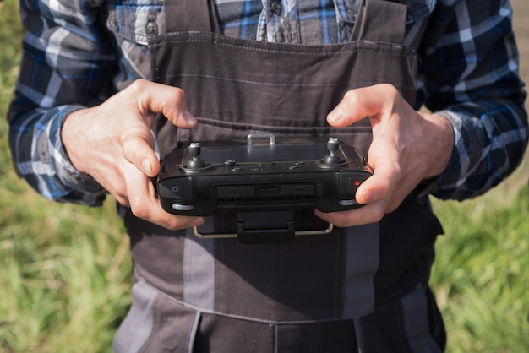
In the comparison between the surface at (446,81) and the drone remote controller, the closer to the camera is the drone remote controller.
The vector from the drone remote controller @ (260,176) to the surface at (296,63) has a length of 145 mm.
The distance from the camera to the surface at (358,35) comes out to 894 mm.
The distance from the camera to the surface at (296,63) is 893 mm.
The 3D distance between the surface at (446,81) and the surface at (358,35) comes to 148 mm.
